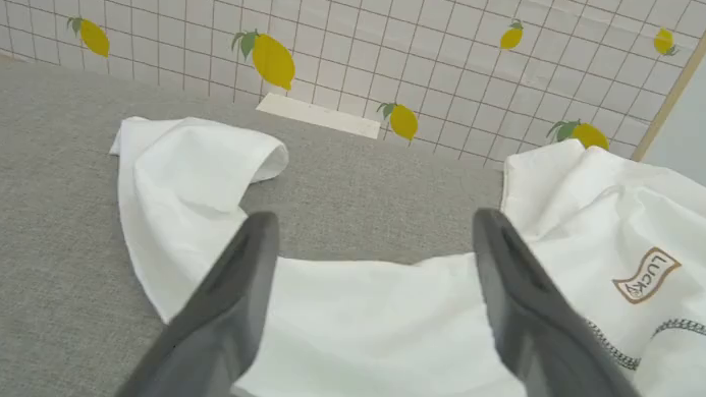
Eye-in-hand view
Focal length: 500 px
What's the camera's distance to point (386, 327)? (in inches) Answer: around 8.9 inches
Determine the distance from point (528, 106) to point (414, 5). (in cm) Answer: around 26.8 centimetres
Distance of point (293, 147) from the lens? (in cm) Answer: around 36.4 centimetres
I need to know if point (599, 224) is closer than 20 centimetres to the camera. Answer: no
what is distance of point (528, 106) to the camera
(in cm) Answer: around 88.5 centimetres
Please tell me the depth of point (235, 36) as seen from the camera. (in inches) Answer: around 35.0 inches
